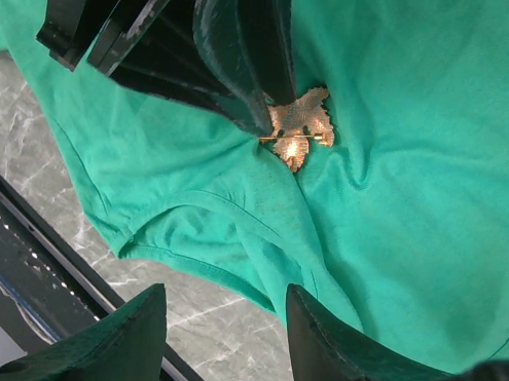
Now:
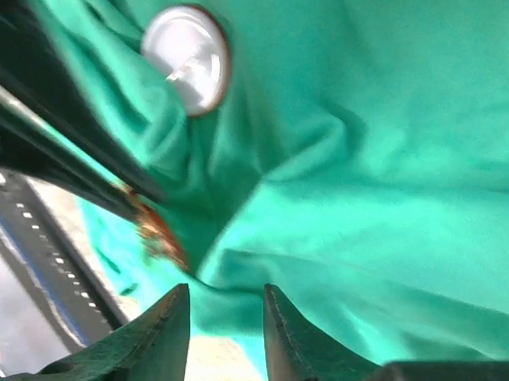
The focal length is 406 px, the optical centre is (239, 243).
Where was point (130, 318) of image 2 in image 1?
[117, 290]
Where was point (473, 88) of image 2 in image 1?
out of view
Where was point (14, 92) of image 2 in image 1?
out of view
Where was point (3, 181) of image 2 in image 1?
out of view
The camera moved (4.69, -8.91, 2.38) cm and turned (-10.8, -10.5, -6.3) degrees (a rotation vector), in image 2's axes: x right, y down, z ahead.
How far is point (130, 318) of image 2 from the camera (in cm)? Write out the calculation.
In image 1: (117, 290)
Lens distortion: small
Without the rotation = (117, 290) rotated by (10.8, 10.5, 6.3) degrees = (195, 204)
Shift in y = 204 - 318 = -114 px
Pixels from centre = 204 - 243 = -39 px
Depth = (focal length * move down - pixels from centre * move ahead) / shift = (406 * (-8.91) - (-39) * 2.38) / (-114) = (-3617.46 - (-92.82)) / (-114) = -3524.64 / (-114) = 30.9 cm
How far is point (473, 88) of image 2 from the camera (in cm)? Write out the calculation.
In image 1: out of view, so can't triangulate
Estimated depth ≈ 10.9 cm
